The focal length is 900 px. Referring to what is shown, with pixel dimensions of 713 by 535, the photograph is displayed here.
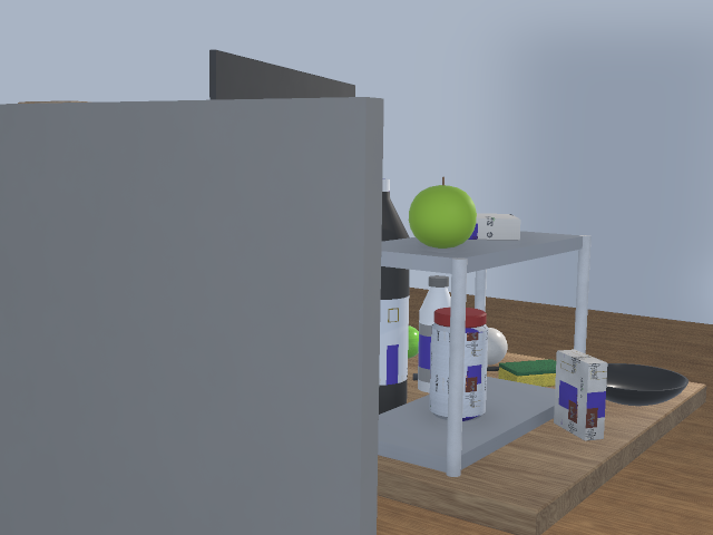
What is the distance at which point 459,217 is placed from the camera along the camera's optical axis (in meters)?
1.00

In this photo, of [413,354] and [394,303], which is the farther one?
[413,354]

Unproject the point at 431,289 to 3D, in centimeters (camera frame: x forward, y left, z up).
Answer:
(130.1, -10.9, -3.2)

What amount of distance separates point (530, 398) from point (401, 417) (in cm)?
20.3

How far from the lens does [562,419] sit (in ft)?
3.75

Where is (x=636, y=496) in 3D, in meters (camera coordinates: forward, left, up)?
(2.676, -0.844, -0.690)

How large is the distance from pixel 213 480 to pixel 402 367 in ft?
1.78

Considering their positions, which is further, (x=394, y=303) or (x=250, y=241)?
(x=394, y=303)

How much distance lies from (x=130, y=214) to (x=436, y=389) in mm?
523

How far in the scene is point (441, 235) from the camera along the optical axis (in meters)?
1.01

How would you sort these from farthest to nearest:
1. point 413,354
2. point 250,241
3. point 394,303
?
1. point 413,354
2. point 394,303
3. point 250,241

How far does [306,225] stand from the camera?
0.61 metres

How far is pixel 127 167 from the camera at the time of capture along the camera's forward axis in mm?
718

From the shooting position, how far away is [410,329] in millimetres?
1499

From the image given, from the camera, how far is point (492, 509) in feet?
2.98

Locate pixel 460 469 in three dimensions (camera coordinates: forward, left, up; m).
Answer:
(0.977, -0.114, -0.221)

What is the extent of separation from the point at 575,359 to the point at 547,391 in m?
0.15

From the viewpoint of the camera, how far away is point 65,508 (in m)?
0.81

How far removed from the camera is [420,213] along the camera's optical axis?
1.01 metres

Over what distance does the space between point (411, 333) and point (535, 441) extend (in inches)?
17.05

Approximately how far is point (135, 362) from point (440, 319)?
0.47 meters

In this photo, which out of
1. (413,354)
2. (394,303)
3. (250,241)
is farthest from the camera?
(413,354)
